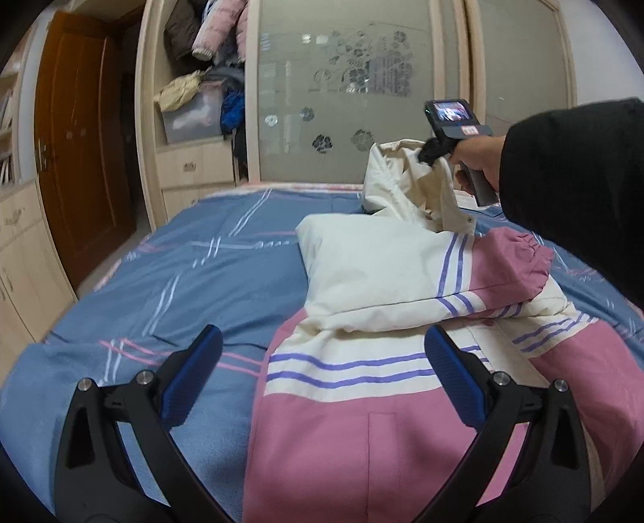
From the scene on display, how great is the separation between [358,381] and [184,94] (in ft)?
4.015

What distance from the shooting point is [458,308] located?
24.7cm

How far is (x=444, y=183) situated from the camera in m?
0.466

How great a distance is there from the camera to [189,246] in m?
0.444

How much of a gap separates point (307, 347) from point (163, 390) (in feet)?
0.548

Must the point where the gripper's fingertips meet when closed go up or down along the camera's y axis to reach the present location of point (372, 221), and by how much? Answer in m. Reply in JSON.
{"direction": "up", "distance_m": 0.085}

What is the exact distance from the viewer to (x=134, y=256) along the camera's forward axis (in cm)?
44.5

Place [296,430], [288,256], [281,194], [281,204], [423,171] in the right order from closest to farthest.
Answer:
[296,430] < [288,256] < [423,171] < [281,204] < [281,194]

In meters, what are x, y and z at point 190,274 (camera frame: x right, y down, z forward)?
(-0.208, 0.029, 0.351)

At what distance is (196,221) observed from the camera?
23.10 inches

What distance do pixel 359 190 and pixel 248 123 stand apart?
0.523 meters

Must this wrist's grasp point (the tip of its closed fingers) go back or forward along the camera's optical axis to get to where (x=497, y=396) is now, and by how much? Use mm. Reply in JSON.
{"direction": "back", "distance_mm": 74}

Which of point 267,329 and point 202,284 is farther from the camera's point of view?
point 202,284

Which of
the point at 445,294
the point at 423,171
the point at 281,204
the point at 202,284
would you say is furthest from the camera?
the point at 281,204

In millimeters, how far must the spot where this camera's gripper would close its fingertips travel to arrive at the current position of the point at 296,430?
99

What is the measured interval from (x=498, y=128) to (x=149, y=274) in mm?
1398

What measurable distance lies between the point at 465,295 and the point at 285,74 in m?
0.984

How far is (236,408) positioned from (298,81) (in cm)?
103.5

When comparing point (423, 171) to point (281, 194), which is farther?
point (281, 194)

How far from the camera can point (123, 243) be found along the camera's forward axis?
161.3 centimetres

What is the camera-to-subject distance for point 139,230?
180.7cm

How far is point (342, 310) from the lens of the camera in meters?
0.252

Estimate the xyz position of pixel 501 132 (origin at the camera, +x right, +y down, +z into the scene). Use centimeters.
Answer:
(85.9, -59.9, 85.0)

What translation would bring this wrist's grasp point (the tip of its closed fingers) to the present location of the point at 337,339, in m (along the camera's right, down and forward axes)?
(0.015, 0.048, 0.109)

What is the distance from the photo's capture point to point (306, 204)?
0.689m

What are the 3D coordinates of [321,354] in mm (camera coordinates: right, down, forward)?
(-1, 91, 218)

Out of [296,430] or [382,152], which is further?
[382,152]
